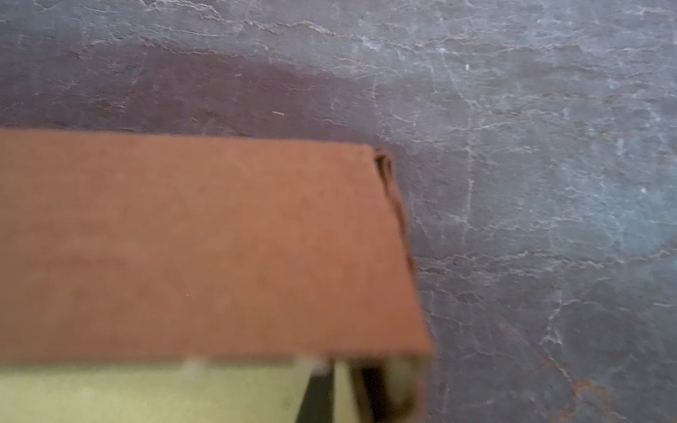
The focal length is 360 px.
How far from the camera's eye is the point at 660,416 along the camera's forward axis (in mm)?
165

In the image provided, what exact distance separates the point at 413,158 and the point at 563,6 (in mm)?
150

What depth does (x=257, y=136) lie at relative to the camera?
0.183 metres

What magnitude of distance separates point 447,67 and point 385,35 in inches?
1.64

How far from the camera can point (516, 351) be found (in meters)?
0.167

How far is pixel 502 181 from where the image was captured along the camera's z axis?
0.611 ft

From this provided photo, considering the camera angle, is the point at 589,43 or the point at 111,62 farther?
the point at 589,43

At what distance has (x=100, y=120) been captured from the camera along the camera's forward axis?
0.180 m

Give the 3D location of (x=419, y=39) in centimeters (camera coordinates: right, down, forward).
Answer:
(4.9, -9.8, 20.5)

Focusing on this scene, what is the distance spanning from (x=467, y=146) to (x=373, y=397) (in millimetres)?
145

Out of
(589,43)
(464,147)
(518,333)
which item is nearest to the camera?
(518,333)

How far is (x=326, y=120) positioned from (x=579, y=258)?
14.2 centimetres

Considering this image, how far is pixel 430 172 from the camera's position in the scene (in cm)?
18.5

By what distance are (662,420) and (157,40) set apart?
30.0 centimetres

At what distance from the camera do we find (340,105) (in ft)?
0.626

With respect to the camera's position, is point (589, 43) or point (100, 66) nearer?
point (100, 66)

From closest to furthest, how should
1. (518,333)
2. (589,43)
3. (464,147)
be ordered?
(518,333)
(464,147)
(589,43)

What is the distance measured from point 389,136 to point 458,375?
0.109 meters

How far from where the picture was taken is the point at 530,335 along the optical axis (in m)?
0.169

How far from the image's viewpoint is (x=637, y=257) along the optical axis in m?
0.181

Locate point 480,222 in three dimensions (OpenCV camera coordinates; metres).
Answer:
(0.071, 0.004, 0.180)

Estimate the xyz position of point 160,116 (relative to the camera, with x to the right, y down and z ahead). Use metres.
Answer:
(-0.093, -0.047, 0.182)
